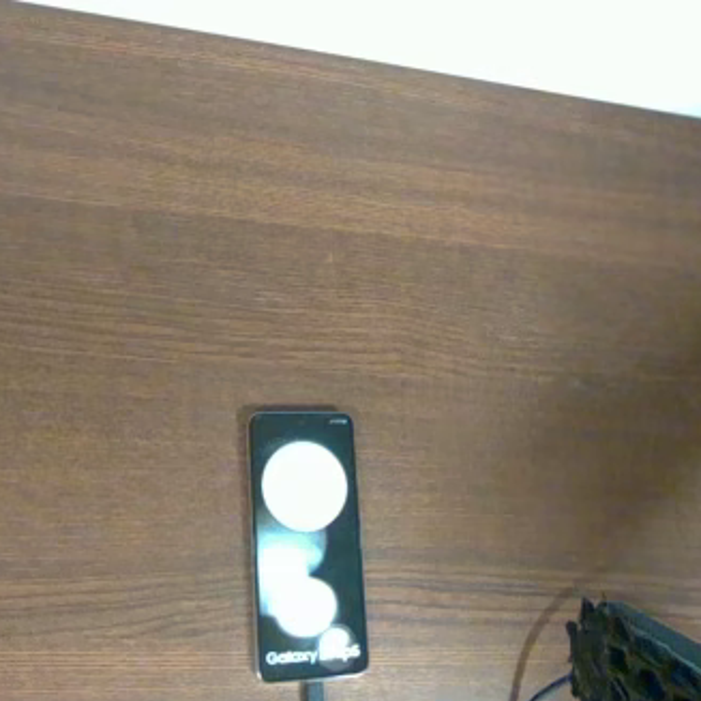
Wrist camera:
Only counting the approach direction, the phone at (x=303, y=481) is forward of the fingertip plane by 31 cm.
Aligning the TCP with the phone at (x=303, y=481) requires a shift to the right.
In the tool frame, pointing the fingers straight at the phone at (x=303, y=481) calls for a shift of 2 cm to the right and 18 cm down.
